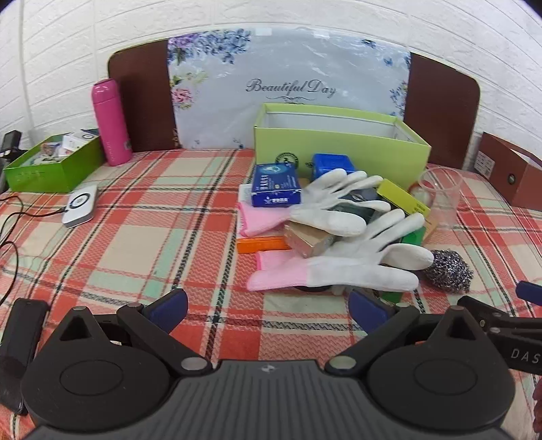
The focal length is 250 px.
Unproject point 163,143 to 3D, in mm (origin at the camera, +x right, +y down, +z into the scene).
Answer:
(-239, -198, 522)

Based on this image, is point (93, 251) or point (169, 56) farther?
point (169, 56)

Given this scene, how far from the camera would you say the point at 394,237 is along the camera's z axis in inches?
8.19

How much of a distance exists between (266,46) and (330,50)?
121 millimetres

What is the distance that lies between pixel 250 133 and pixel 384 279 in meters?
0.419

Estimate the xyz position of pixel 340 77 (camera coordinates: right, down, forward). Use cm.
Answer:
(14.3, -29.4, 41.0)

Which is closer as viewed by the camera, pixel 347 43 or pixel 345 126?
pixel 347 43

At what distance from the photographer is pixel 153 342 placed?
6.7 centimetres

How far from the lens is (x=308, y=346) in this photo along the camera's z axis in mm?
194

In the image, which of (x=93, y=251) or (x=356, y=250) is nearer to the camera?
(x=356, y=250)

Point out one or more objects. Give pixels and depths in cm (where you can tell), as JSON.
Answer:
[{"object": "steel scourer", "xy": [445, 269], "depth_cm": 21.7}, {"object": "black phone", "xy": [20, 345]}, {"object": "open light-green box", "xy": [339, 144], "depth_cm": 34.2}, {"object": "pink bottle", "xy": [111, 122], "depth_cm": 42.5}, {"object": "clear cup", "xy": [440, 196]}, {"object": "blue carton", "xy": [275, 184], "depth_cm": 29.3}]

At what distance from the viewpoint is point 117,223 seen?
1.035 feet

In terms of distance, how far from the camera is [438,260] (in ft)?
0.746

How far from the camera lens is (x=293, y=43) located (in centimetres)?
37.5

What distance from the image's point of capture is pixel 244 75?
421 mm

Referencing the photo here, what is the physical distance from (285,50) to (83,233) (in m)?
0.465

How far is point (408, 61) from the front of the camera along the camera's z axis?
1.199 feet

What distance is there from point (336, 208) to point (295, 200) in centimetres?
4.8
